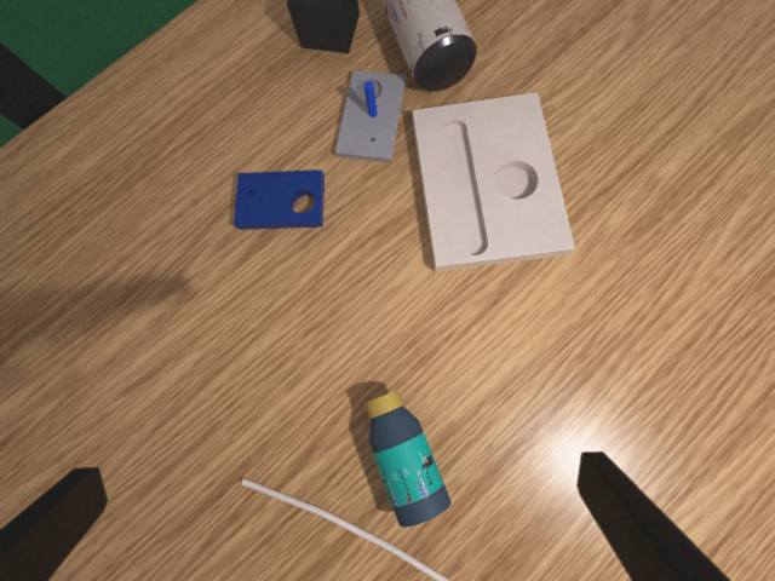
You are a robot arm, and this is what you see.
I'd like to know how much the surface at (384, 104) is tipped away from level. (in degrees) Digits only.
1
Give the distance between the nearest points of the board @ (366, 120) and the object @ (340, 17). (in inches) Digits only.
1.2
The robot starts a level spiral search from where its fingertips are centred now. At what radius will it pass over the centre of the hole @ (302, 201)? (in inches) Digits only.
8.5
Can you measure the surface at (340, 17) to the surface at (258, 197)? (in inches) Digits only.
7.9
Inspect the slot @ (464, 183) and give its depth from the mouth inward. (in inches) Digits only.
0.3
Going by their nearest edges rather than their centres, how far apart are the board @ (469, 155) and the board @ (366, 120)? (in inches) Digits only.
0.6
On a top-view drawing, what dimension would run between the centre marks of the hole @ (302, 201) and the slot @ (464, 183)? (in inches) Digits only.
6.2
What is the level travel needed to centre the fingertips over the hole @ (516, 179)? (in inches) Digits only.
9.4
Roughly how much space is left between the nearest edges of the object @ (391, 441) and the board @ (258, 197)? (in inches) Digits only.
6.9
